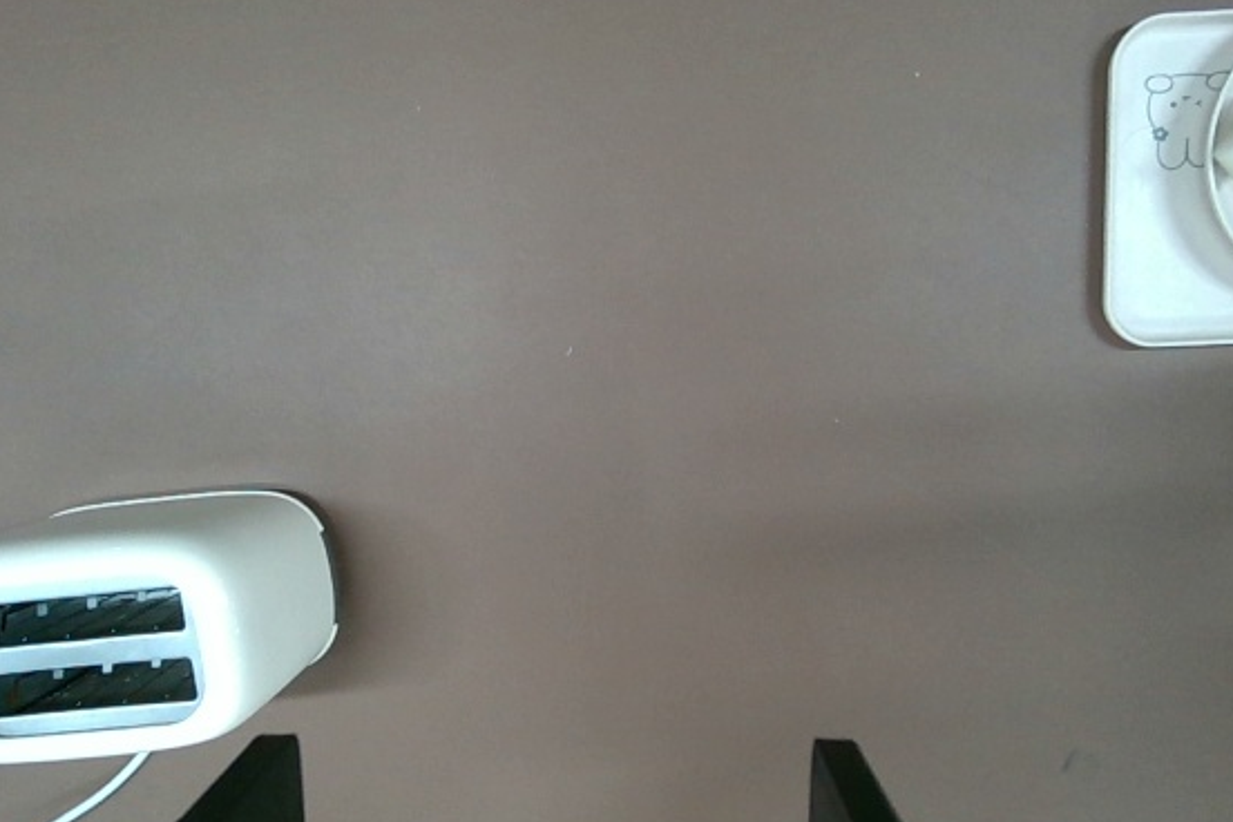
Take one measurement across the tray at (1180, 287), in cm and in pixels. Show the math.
Real size ≈ 22.3 cm
Edges: (1197, 13), (1212, 343)
Size in pixels = √((1212 − 1197)² + (343 − 13)²) = 330 px
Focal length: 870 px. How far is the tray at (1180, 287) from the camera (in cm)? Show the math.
Distance = focal length × real size ÷ size in pixels = 870 × 22.3 ÷ 330 = 58.8 cm
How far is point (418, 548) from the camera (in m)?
0.639
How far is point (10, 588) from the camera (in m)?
0.494
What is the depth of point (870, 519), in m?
0.629
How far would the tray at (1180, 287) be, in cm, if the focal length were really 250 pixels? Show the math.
Distance = focal length × real size ÷ size in pixels = 250 × 22.3 ÷ 330 = 16.9 cm
